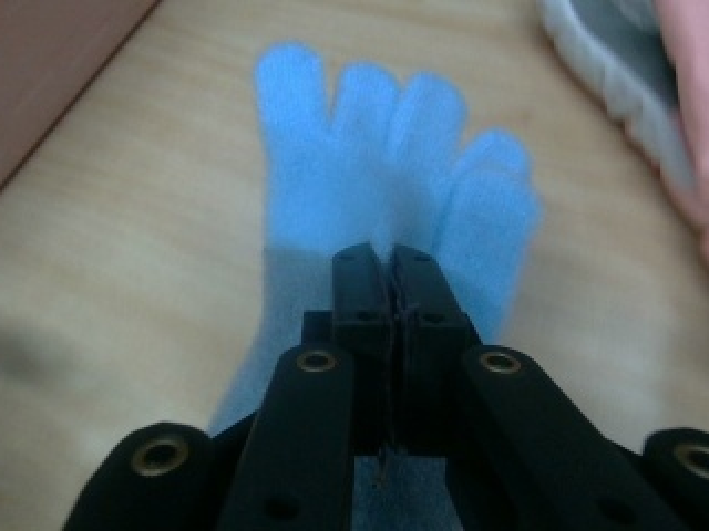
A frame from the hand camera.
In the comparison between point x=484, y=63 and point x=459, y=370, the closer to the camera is point x=459, y=370.
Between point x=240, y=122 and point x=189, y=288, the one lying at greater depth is point x=240, y=122.
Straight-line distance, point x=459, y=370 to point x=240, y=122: 18.5 centimetres.
